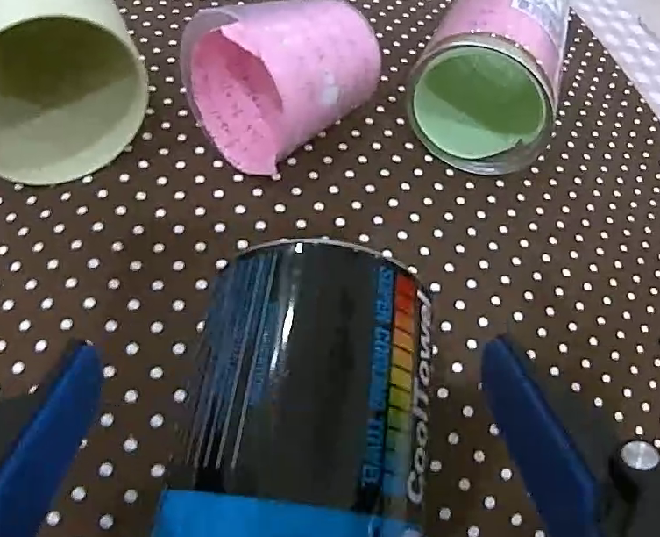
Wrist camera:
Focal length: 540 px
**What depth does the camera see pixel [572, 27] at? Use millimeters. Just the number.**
348

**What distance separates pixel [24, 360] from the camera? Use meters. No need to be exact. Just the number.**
0.16

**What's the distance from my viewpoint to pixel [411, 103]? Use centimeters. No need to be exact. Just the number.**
23

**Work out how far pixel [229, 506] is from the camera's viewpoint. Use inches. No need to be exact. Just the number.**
4

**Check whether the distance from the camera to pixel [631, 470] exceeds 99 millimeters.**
No

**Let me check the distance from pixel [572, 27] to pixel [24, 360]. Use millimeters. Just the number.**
403

